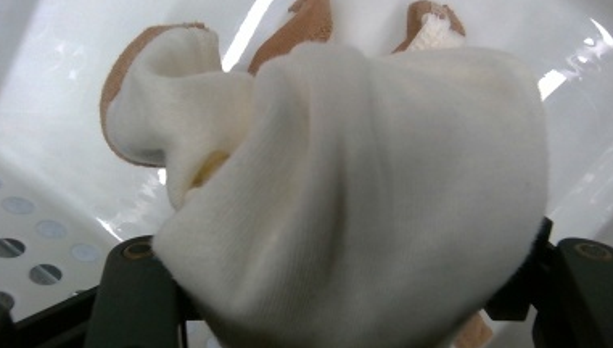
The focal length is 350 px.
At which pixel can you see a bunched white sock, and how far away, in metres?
(356, 173), 0.063 metres

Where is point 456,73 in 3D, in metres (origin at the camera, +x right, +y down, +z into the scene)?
(0.034, -0.023, 0.078)

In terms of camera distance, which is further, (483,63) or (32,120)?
(32,120)

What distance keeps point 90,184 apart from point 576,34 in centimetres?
17.1

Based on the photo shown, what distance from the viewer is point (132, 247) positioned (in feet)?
0.266

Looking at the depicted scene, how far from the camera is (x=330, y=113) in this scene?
0.208ft

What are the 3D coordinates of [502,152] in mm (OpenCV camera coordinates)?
(40, -4, 70)

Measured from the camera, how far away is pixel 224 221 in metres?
0.060

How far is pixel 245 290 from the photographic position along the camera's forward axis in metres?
0.061

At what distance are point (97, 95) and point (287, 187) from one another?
10.0cm

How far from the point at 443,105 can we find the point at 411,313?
0.138 feet

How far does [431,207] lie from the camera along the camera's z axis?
6.6 cm

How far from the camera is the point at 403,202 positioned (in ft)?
0.215

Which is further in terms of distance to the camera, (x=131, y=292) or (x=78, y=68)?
(x=78, y=68)

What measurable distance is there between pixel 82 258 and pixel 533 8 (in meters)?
0.167

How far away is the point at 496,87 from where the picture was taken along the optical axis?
7.5cm

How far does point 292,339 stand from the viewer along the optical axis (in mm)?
64
